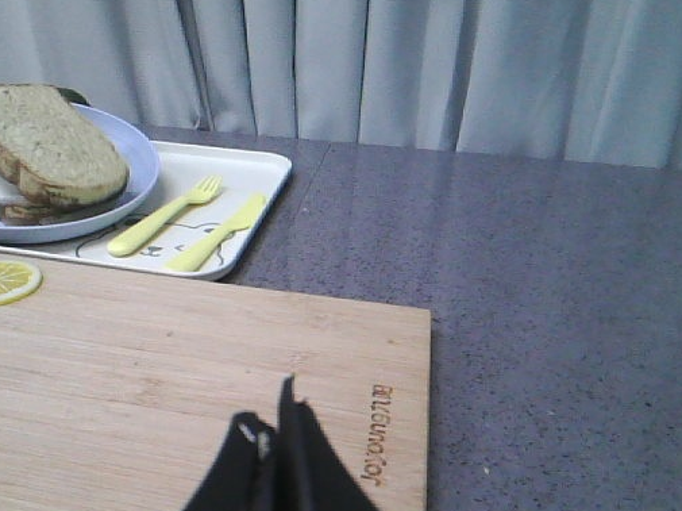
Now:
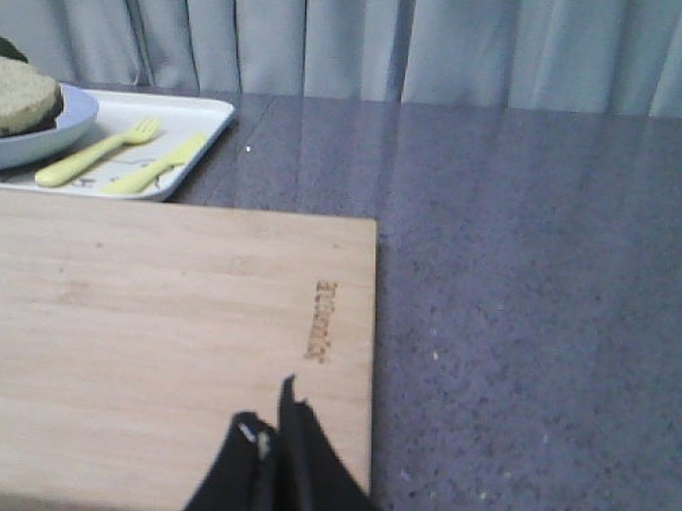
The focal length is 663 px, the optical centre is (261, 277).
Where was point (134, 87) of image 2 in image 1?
[195, 132]
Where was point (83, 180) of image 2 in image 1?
[151, 248]
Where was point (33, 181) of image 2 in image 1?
[106, 250]
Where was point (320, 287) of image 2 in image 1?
[376, 392]
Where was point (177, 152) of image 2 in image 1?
[238, 215]
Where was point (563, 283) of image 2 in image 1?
[614, 385]
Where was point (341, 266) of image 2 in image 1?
[395, 367]
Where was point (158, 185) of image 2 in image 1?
[221, 256]
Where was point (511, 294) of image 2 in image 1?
[561, 397]
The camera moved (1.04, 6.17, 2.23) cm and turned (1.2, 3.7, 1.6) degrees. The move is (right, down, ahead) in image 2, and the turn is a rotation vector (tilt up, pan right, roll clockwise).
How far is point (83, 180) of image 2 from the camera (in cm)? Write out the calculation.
Same point in image 1: (151, 248)
Lens distortion: small
Corrected for the turn = (151, 248) rotated by (-1.2, -3.7, -1.6) degrees = (106, 265)
Disparity in y = 265 - 180 = 85 px
Pixels from centre = 265 - 277 = -12 px
Depth = (focal length * move down - pixels from centre * move ahead) / disparity = (663 * 6.17 - (-12) * 2.23) / 85 = (4090.71 - (-26.76)) / 85 = 4117.47 / 85 = 48.4 cm
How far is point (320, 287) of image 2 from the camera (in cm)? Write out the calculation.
Same point in image 1: (376, 392)
Lens distortion: small
Corrected for the turn = (376, 392) rotated by (-1.2, -3.7, -1.6) degrees = (336, 403)
Disparity in y = 403 - 287 = 116 px
Pixels from centre = 403 - 277 = 126 px
Depth = (focal length * move down - pixels from centre * move ahead) / disparity = (663 * 6.17 - 126 * 2.23) / 116 = (4090.71 - 280.98) / 116 = 3809.73 / 116 = 32.8 cm
